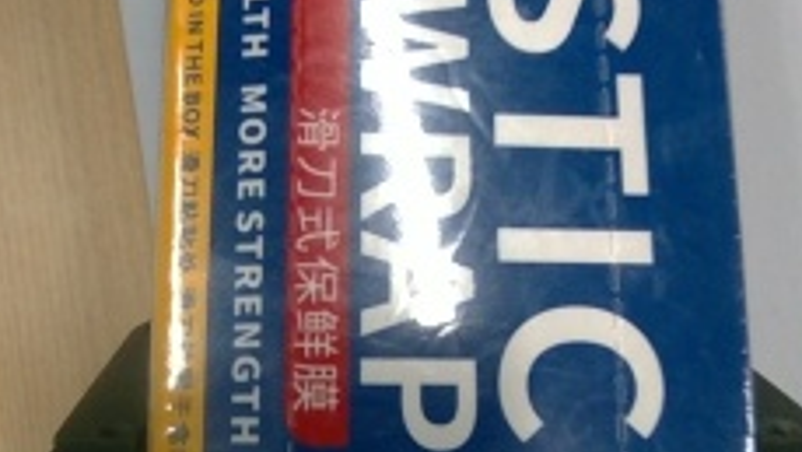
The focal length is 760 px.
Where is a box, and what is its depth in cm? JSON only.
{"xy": [502, 271], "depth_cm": 6.1}
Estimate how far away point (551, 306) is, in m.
0.061
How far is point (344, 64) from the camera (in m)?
0.062
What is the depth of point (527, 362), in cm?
6.0
